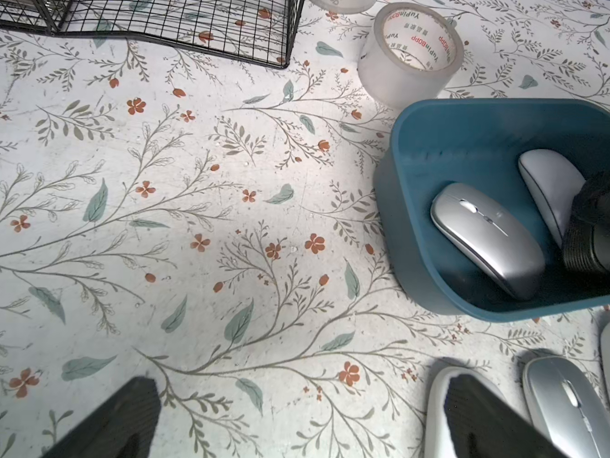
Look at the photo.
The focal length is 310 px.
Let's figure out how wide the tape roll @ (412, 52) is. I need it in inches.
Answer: 3.5
